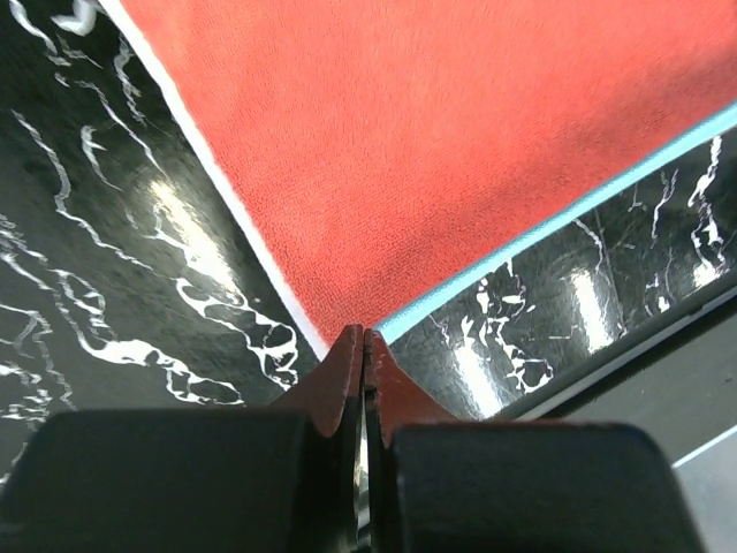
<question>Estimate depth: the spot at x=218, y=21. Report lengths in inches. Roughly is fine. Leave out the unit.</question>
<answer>7</answer>
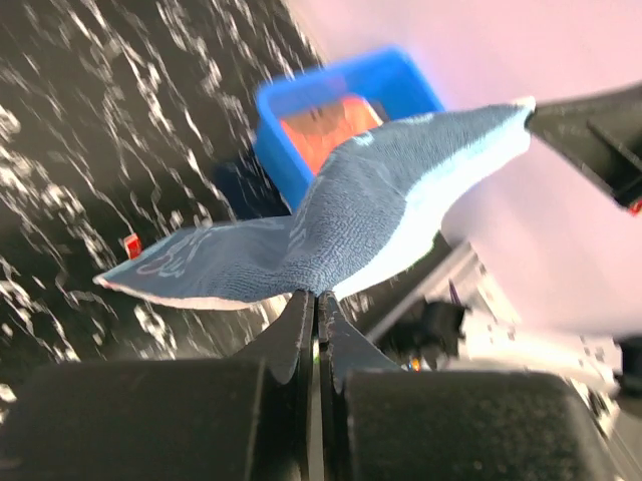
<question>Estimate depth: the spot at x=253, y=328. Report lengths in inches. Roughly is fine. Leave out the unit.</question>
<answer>23</answer>
